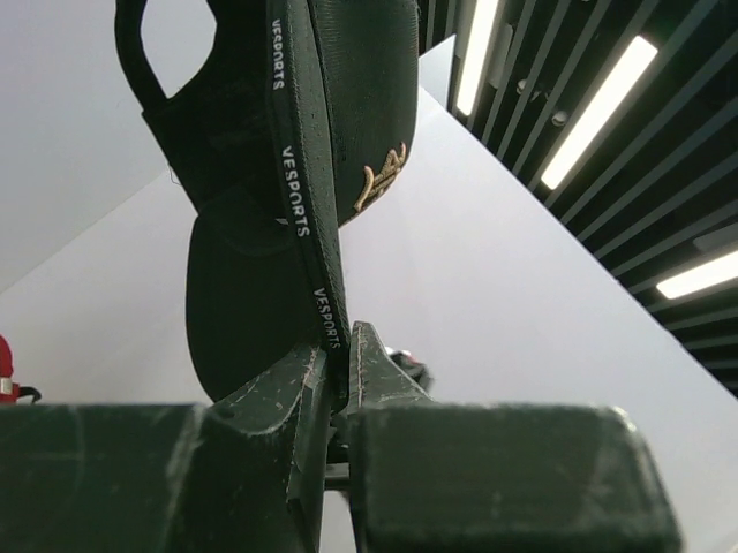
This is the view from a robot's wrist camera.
Work out how far the point at (495, 303) is from the camera's viewpoint.
A: 1.374m
B: 0.725m
-> B
Work out which of the point at (456, 75) and the cap at (294, 173) is closer to the camera.
A: the point at (456, 75)
B: the cap at (294, 173)
-> B
Using depth, how far is the cap at (294, 173) from the point at (495, 303)?
A: 0.656m
B: 0.368m
C: 1.170m
-> A
What's the distance to the point at (435, 145) from the camera position?
A: 1.302m
B: 0.803m
-> B
How much further from the camera does the point at (605, 318) appear to be than the point at (35, 426)?
A: 0.079m
B: 0.676m
C: 0.330m
D: 0.161m
-> B
